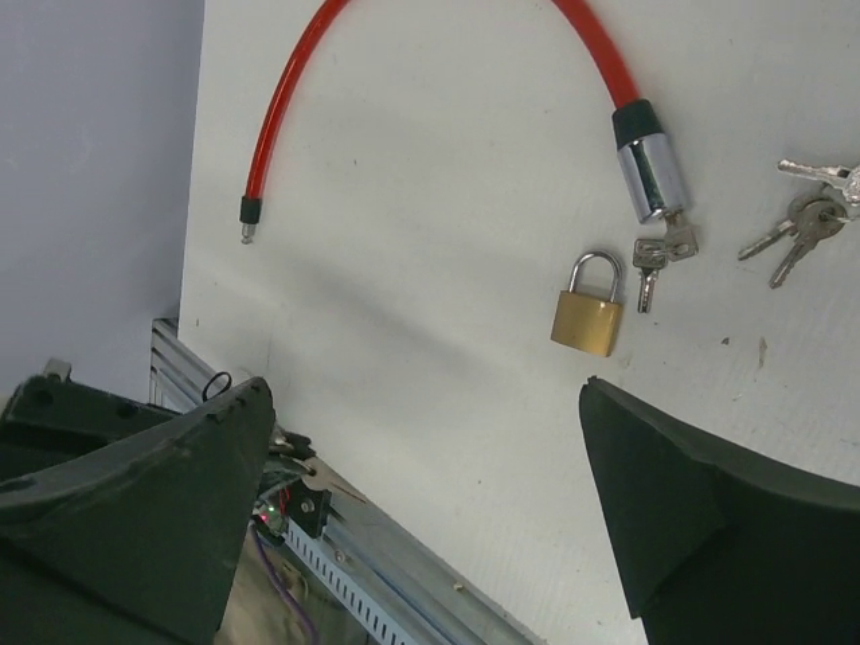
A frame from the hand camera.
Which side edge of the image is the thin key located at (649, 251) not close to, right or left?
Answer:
Left
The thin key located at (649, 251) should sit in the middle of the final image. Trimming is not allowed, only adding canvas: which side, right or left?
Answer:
Right
